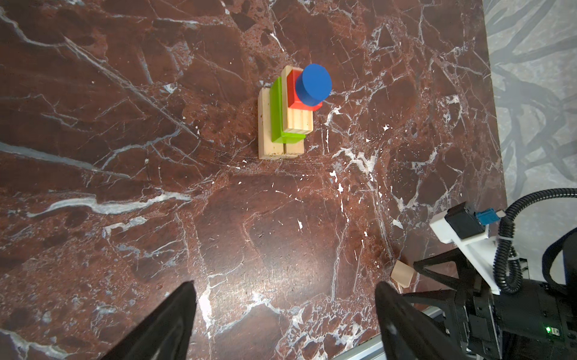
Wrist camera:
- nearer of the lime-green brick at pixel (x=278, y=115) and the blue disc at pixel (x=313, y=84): the blue disc
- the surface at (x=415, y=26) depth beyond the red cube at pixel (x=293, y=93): 0.222 meters
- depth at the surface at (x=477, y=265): 0.233 meters
